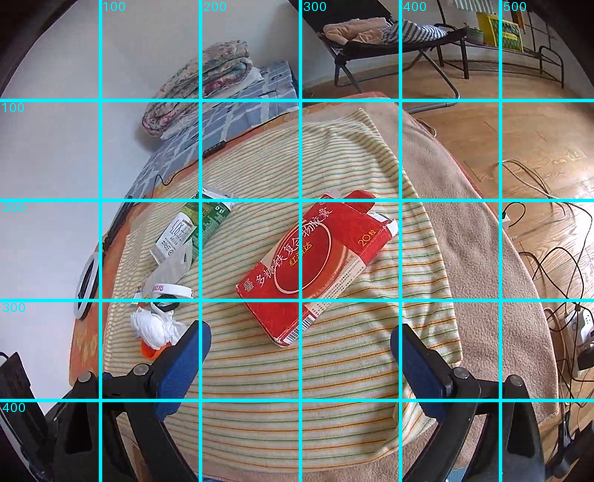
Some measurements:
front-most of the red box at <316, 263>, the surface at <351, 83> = the red box at <316, 263>
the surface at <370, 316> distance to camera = 17.5 centimetres
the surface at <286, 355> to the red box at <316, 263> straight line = 8.5 centimetres
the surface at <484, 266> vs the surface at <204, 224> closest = the surface at <484, 266>
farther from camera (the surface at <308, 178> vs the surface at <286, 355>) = the surface at <308, 178>
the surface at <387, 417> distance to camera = 13.4 centimetres
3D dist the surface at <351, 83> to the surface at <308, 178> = 136.7 centimetres
